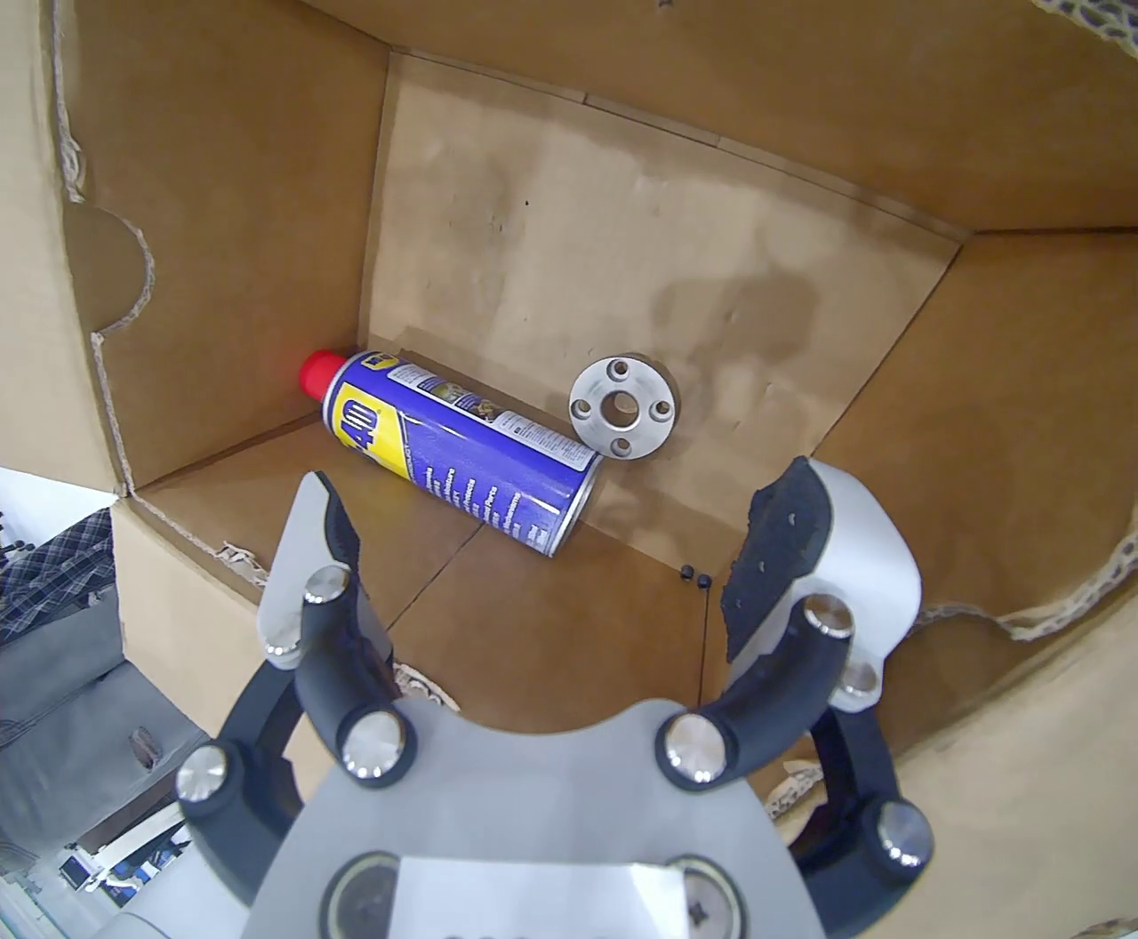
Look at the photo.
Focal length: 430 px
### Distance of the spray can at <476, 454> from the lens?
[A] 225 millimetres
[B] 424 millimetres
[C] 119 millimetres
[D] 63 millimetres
[A] 225 millimetres

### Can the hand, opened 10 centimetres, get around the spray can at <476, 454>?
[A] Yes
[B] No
[A] Yes

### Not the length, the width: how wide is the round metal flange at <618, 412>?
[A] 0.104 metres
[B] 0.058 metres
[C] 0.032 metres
[B] 0.058 metres

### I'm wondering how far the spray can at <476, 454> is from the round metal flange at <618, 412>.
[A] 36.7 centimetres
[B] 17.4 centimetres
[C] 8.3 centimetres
[C] 8.3 centimetres

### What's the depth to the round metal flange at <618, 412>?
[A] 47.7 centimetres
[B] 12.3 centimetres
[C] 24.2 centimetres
[C] 24.2 centimetres

